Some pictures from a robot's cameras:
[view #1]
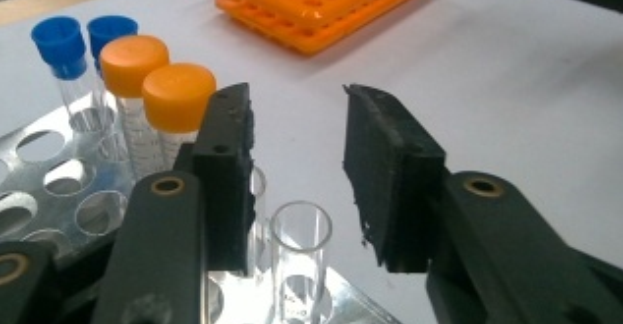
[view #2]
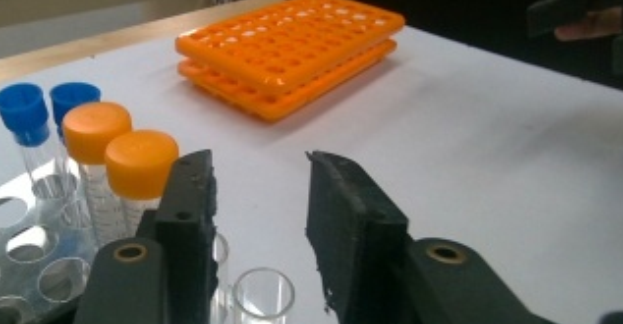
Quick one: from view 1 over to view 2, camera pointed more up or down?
up
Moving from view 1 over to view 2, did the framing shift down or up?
up
